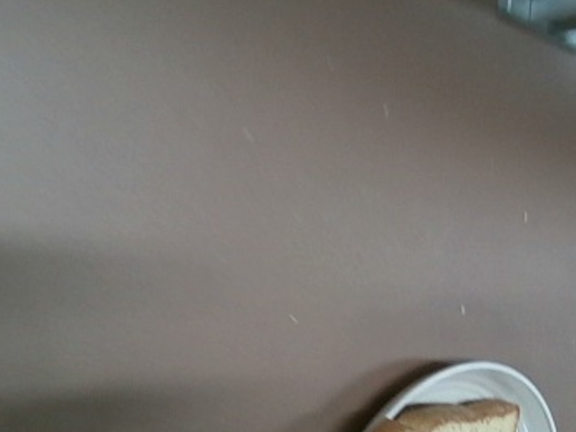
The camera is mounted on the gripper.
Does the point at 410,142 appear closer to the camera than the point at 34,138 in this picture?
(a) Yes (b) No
b
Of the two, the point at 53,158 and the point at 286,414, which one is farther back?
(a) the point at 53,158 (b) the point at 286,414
b
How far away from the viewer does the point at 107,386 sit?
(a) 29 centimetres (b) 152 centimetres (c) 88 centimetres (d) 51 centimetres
a
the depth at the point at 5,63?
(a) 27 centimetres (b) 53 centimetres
a
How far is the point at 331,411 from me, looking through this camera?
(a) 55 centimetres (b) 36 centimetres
b
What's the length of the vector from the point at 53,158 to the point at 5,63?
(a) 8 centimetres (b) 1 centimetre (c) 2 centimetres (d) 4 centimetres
d
